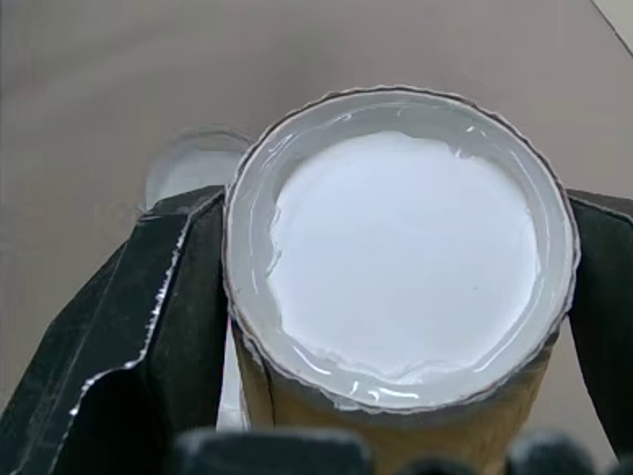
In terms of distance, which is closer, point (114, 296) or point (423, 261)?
point (114, 296)

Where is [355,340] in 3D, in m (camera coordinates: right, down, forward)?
(0.005, 0.013, 0.083)

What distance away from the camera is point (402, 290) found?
0.087 metres

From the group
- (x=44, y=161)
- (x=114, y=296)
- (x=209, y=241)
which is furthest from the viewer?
(x=44, y=161)

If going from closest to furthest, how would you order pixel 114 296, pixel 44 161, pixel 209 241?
pixel 114 296 < pixel 209 241 < pixel 44 161

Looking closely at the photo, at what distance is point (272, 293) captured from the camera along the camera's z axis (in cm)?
8.6

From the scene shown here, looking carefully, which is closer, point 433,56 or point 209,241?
point 209,241

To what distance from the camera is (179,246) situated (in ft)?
0.249

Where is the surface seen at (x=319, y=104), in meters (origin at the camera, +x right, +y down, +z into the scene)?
(0.001, -0.021, 0.100)

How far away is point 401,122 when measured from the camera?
3.89 inches

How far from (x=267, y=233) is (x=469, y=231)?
1.11 inches

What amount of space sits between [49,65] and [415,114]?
0.332 metres

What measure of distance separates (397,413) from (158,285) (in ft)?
0.103

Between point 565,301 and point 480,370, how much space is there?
0.015 meters

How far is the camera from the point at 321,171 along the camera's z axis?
97mm

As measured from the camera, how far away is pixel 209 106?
0.361 metres

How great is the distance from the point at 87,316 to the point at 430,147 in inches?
2.19

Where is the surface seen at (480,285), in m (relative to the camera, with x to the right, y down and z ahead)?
(0.022, 0.006, 0.086)

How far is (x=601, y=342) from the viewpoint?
0.280ft

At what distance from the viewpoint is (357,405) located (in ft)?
0.255

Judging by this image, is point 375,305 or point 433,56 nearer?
point 375,305

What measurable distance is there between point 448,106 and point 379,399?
46 mm

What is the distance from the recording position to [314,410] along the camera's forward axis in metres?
0.082
